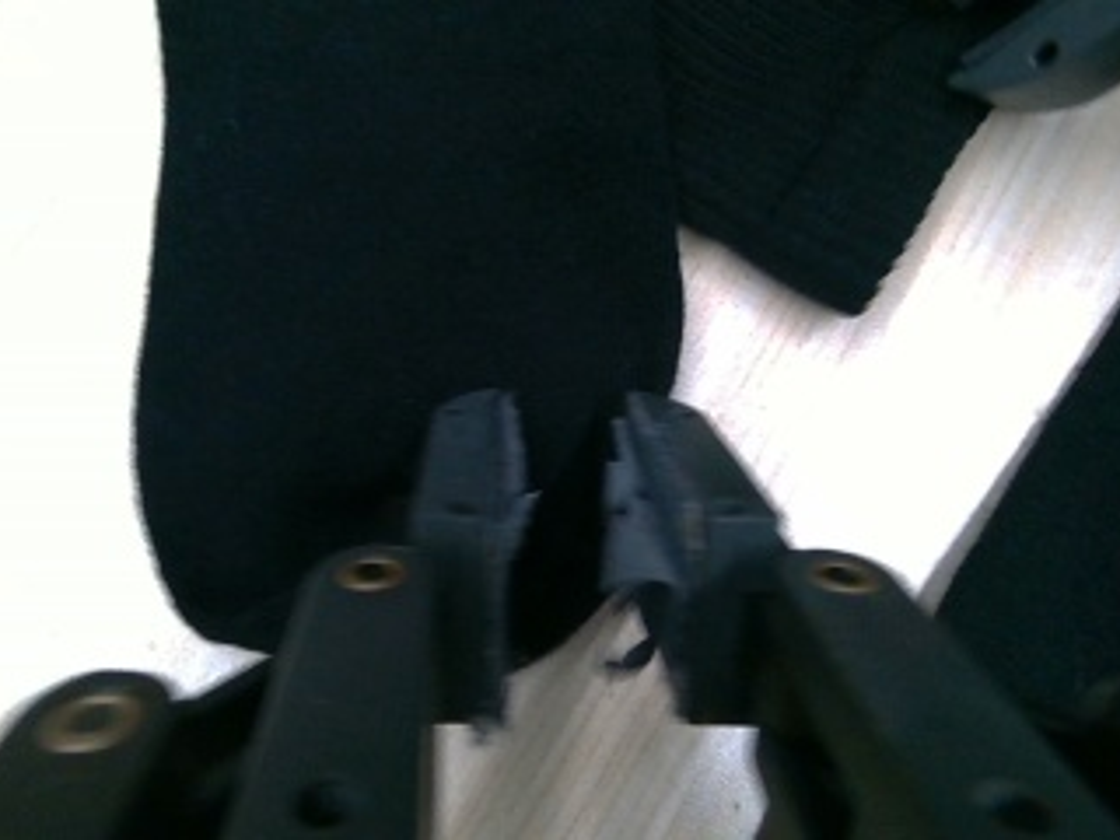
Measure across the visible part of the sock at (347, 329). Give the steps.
True size: about 6.9 cm
Edge pixels: (145, 329), (677, 329)
Apparent size = 677 - 145 = 532 px
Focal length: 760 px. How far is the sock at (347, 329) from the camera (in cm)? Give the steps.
Distance = focal length * true size / apparent size = 760 * 6.9 / 532 = 9.9 cm
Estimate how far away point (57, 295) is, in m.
0.123
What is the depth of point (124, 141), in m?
0.129
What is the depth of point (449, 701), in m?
0.070
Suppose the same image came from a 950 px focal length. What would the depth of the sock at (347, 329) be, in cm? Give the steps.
Distance = focal length * true size / apparent size = 950 * 6.9 / 532 = 12.3 cm
